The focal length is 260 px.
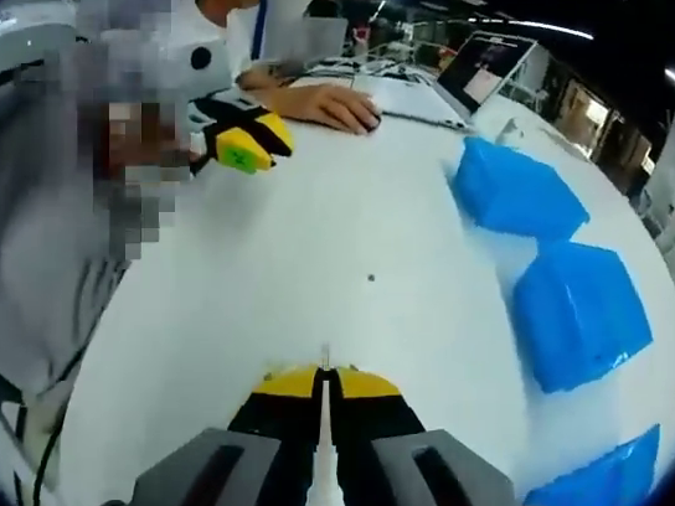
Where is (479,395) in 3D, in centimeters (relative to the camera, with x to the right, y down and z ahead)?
(9.4, 9.4, 13.6)

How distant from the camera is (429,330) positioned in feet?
0.545

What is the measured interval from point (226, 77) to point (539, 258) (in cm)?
32.4

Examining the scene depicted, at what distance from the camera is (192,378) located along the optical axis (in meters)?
0.128

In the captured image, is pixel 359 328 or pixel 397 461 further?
pixel 359 328

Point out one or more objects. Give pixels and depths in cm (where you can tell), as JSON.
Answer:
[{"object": "bins", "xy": [580, 310]}, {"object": "resistor", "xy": [324, 357], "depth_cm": 15.0}]

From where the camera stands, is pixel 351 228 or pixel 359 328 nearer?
pixel 359 328

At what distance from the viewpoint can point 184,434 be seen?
104mm

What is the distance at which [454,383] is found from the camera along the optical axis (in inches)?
5.57

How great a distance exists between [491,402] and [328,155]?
297 mm

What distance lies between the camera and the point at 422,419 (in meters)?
0.126

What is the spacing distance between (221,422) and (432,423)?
4.79 inches

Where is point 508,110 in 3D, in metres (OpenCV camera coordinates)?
(0.621, -0.499, 0.688)

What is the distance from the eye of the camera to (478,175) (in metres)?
0.247

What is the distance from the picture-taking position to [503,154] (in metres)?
0.281

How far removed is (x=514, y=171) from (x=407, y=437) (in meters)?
0.371

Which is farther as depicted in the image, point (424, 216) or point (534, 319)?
point (424, 216)

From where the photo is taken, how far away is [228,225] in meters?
0.212
